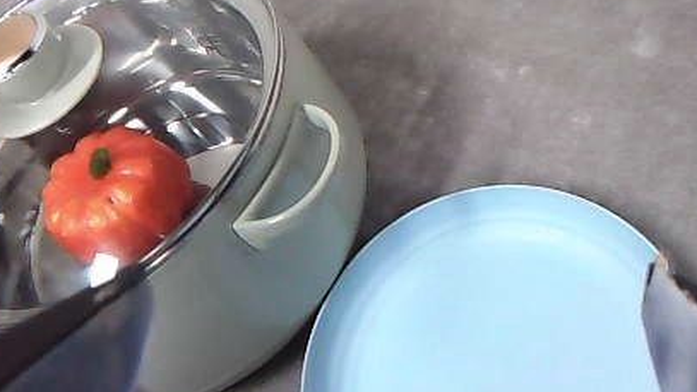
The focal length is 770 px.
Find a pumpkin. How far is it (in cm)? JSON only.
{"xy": [115, 194], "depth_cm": 41.2}
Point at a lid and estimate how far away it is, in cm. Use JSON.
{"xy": [79, 129], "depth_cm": 48.3}
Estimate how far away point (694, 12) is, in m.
0.487
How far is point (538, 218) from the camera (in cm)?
42.8
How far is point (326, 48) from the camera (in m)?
0.580
